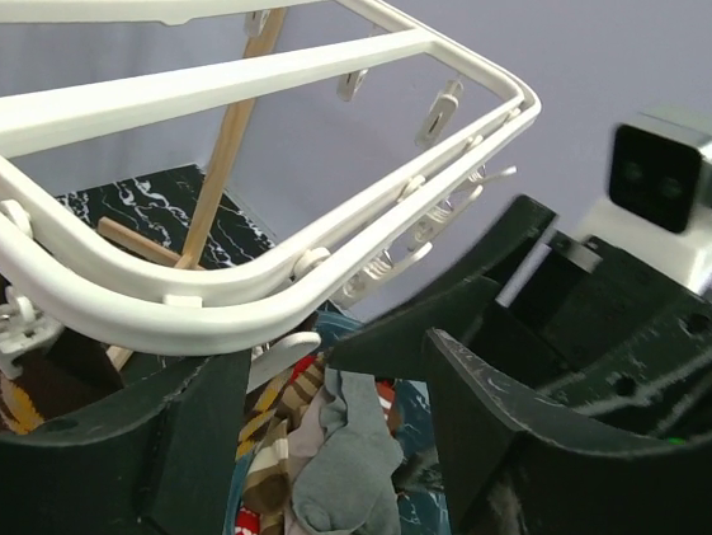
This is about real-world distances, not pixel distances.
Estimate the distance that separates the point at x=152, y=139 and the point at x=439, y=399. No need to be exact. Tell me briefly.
They're about 0.77 m apart.
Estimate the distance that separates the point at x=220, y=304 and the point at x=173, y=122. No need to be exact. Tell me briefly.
They're about 0.75 m apart.
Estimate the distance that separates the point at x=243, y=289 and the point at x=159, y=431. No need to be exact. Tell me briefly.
They're about 0.05 m apart.
